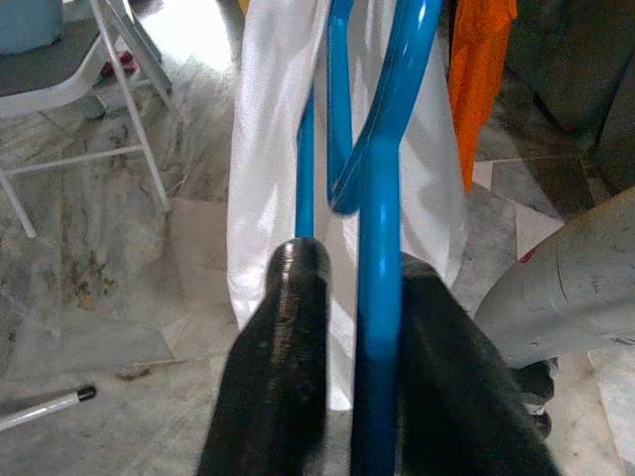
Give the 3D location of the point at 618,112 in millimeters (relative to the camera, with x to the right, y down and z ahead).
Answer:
(638, -265, 864)

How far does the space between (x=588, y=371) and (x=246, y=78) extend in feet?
2.85

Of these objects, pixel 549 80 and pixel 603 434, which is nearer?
pixel 603 434

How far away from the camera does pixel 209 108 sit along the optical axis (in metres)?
1.33

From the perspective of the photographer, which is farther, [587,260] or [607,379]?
[607,379]

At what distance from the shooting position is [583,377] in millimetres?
762

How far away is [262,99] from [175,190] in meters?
1.01

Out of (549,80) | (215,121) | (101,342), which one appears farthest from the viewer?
(215,121)

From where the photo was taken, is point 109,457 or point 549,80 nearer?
point 109,457

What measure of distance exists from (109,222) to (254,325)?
112.9cm

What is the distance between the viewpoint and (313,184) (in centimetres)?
16.4

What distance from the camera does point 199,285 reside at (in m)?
0.92

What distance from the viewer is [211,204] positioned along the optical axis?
1.06 metres

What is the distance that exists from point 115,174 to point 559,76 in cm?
121.9

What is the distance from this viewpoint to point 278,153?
0.18 metres

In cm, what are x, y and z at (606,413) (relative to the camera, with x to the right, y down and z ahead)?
(51.5, 31.9, 72.6)

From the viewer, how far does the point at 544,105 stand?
114.0 cm

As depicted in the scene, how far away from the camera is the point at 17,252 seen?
1.04m

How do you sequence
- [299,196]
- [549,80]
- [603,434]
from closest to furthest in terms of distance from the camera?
[299,196] → [603,434] → [549,80]

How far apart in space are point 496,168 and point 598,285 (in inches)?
33.12

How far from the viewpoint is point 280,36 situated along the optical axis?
0.539 feet

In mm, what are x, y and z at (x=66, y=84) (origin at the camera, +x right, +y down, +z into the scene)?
(-504, -301, 800)

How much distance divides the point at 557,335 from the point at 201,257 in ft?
2.62
